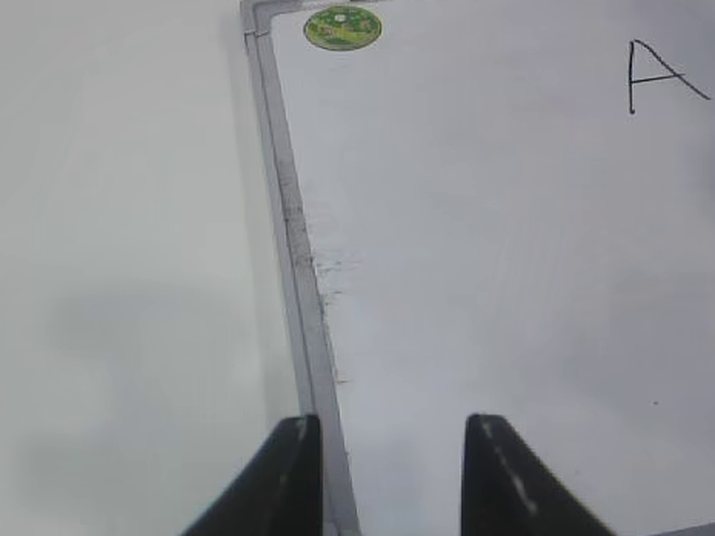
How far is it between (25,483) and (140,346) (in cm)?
7.9

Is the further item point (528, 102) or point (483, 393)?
point (528, 102)

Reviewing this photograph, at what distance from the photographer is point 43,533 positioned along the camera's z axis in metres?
0.323

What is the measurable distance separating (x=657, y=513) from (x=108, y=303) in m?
0.281

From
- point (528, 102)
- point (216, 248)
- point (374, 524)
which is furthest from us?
point (528, 102)

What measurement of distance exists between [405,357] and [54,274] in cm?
19.6

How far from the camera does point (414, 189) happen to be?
0.437m

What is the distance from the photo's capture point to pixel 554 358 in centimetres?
36.1

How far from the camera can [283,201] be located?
43.6 centimetres

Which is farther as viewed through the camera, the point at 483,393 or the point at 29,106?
the point at 29,106

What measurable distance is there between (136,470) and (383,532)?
0.114 metres

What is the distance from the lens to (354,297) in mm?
388

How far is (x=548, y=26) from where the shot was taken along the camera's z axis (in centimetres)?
53.3

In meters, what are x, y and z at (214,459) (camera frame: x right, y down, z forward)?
(-0.064, 0.086, 0.340)

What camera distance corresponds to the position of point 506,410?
0.344 meters

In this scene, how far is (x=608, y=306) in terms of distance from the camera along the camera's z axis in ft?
1.243

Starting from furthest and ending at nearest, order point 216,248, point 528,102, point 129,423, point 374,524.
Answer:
1. point 528,102
2. point 216,248
3. point 129,423
4. point 374,524

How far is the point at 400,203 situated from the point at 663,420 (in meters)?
0.180

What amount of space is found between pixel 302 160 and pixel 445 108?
10.0 cm

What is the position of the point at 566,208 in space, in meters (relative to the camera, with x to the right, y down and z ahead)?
(0.118, -0.034, 0.423)

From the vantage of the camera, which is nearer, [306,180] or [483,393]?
[483,393]

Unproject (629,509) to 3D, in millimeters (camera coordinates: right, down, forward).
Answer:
(113, 100, 313)

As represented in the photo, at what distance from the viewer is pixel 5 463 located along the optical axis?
344 millimetres
